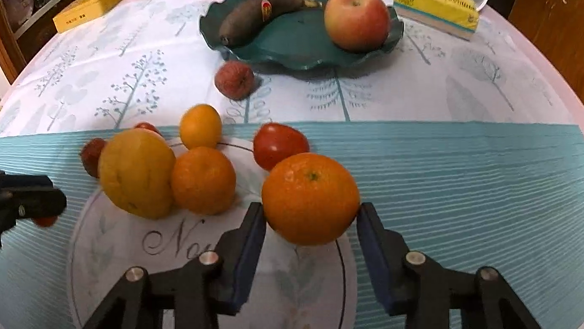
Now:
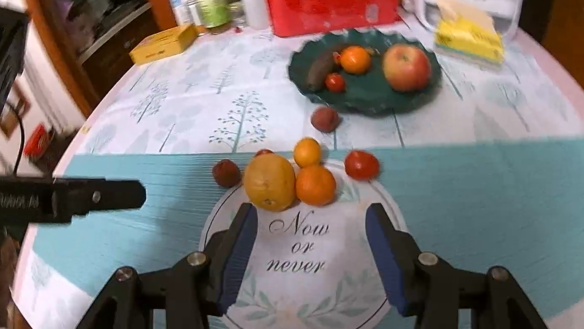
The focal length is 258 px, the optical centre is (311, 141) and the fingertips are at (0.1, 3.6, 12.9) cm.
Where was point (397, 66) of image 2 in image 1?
[343, 12]
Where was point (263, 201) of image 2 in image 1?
[126, 203]
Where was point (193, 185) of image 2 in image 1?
[64, 174]
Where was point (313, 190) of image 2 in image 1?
[194, 186]
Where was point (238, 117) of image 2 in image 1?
[133, 82]
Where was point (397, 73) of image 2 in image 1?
[342, 22]
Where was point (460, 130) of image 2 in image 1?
[429, 102]
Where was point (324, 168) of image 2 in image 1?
[219, 152]
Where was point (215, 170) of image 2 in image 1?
[83, 153]
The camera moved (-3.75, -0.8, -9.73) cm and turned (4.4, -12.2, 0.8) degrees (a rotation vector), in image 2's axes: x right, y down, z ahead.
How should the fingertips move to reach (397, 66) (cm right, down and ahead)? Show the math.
Same point in image 1: (343, 12)
Lens distortion: too large to triangulate
Depth ≈ 32.2 cm
Right of the camera ≈ 11.6 cm
Down from the camera ≈ -10.1 cm
From the fingertips = (right, down, depth) - fingertips = (11.6, -10.1, 32.2) - (0.1, 3.6, 12.9) = (11.5, -13.7, 19.3) cm
Between the fingers? no
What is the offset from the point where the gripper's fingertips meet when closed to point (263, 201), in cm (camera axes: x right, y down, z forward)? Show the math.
Same point in image 1: (126, 203)
Lens distortion: too large to triangulate
Depth ≈ 23.2 cm
Right of the camera ≈ -4.4 cm
Down from the camera ≈ 5.6 cm
From the fingertips = (right, down, depth) - fingertips = (-4.4, 5.6, 23.2) - (0.1, 3.6, 12.9) = (-4.5, 2.0, 10.3) cm
Between the fingers? no
